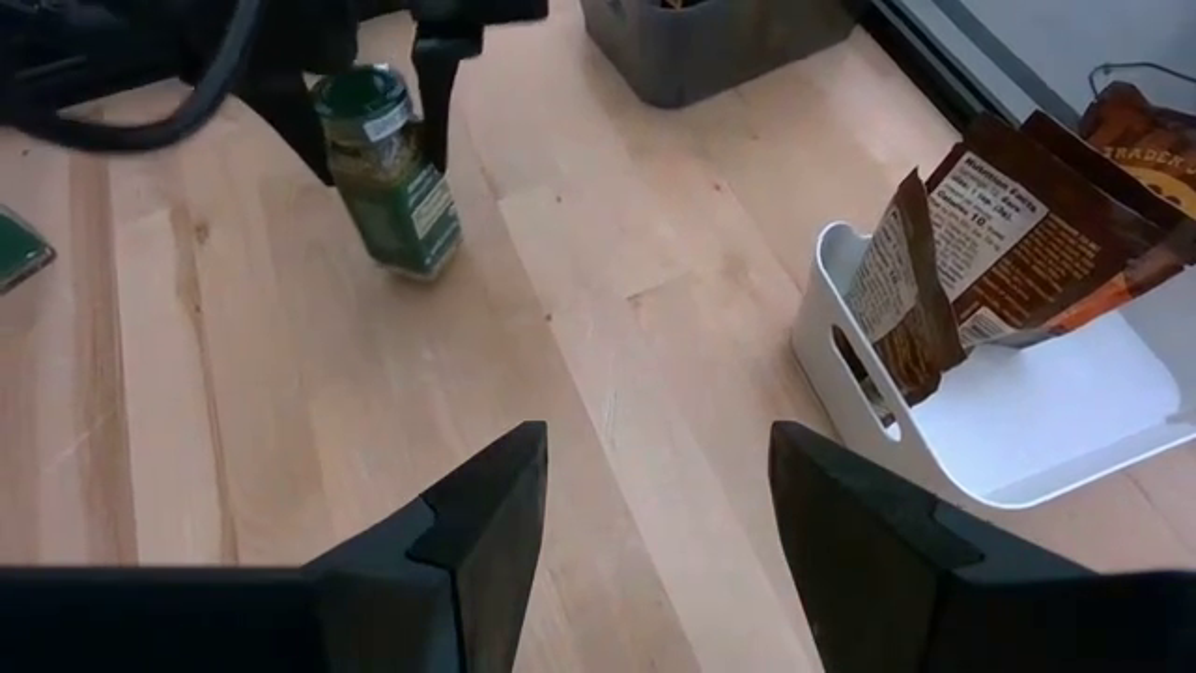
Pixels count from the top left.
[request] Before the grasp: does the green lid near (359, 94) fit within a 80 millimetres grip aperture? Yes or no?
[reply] yes
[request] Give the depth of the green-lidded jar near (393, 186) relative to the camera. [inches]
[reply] 11.7 inches
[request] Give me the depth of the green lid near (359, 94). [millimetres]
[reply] 276 millimetres
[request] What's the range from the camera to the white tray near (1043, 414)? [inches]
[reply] 12.3 inches
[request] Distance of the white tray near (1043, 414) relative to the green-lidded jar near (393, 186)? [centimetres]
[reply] 35.2 centimetres
